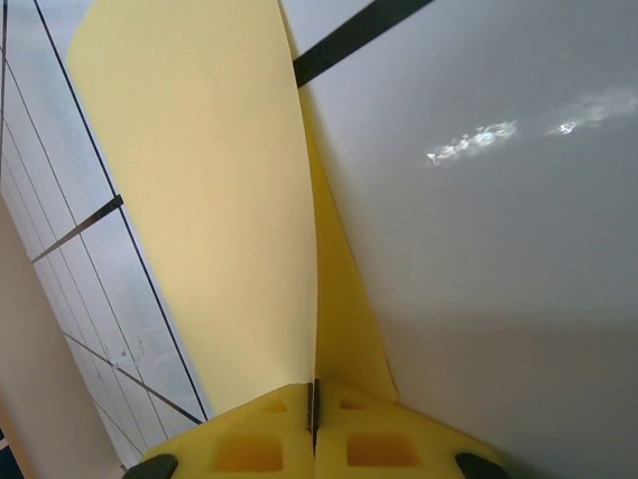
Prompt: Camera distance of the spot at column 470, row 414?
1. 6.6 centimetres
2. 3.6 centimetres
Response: 1.

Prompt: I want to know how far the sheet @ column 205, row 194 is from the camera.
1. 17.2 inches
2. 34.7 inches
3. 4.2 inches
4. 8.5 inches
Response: 3.

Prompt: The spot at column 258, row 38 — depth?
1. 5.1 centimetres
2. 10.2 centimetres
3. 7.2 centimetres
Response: 3.

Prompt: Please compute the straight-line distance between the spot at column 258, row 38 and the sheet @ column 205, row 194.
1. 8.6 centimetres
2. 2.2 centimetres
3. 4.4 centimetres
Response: 3.

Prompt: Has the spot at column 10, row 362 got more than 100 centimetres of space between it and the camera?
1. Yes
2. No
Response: 2.

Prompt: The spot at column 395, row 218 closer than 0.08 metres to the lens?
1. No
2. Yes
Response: 2.

